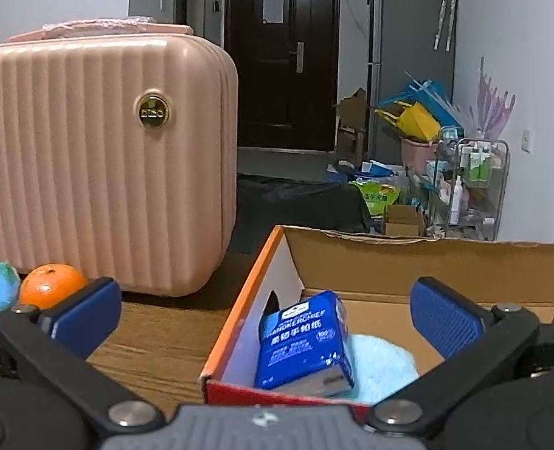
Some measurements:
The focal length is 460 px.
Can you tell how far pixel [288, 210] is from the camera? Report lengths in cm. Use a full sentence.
Along the camera's viewing axis, pixel [288, 210] is 121.1cm out.
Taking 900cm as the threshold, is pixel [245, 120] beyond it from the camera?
no
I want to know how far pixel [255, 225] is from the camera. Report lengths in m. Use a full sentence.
The z-distance from the camera to pixel [255, 225] is 1.237m.
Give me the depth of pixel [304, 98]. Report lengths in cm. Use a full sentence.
Along the camera's viewing axis, pixel [304, 98] is 454.7cm out.
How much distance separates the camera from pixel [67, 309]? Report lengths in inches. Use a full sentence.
From the viewpoint of this photo, pixel [67, 309] is 4.3in away.
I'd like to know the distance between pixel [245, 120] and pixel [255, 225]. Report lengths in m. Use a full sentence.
A string stretched from pixel [245, 120] to pixel [255, 225] would measure 3.640m.
